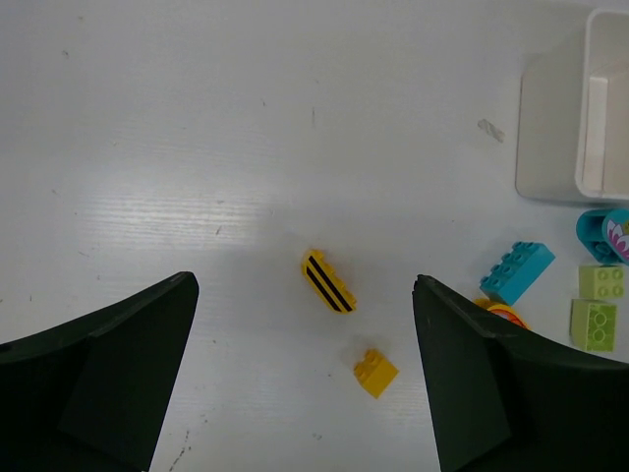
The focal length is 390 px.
- Suppose the small yellow lego @ (374, 373) was accidentally set down in the green brick @ (593, 324)'s spot. To return it, should it go right or left in this view?
- left
- If this photo were mirrored by mistake, on which side of the green brick @ (593, 324) would the small yellow lego @ (374, 373) appear, right or left?
- right
